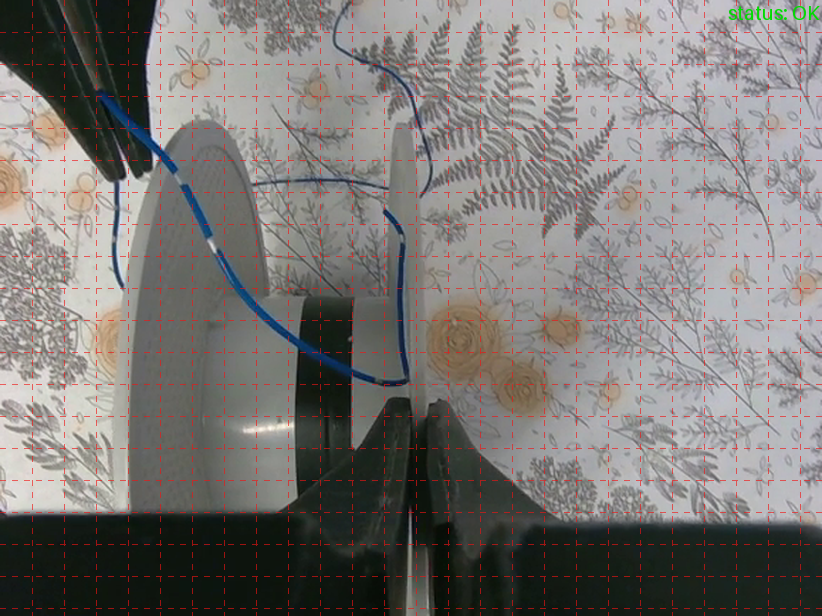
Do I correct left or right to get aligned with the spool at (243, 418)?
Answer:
Left.
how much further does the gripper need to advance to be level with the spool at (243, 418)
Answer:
Approximately 15 millimetres.
